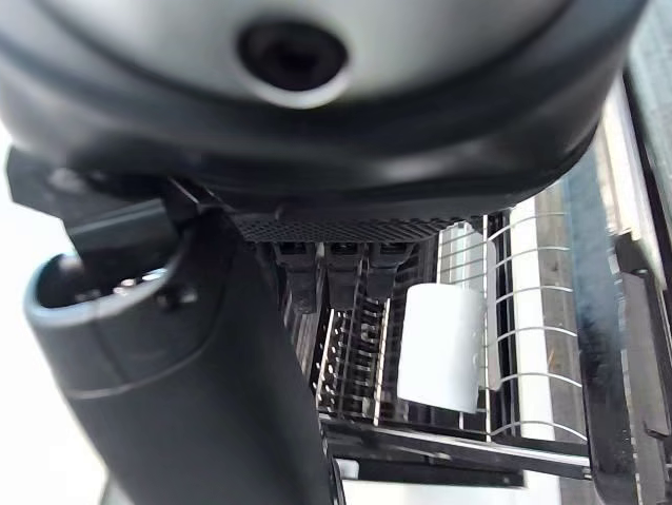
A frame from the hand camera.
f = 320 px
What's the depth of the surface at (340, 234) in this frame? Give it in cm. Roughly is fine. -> 10 cm
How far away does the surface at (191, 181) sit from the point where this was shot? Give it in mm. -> 56 mm
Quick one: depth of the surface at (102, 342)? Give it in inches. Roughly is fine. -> 2 in
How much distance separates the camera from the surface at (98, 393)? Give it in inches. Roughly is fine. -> 2 in
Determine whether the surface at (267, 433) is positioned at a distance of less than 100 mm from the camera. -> yep
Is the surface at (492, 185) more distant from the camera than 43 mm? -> yep
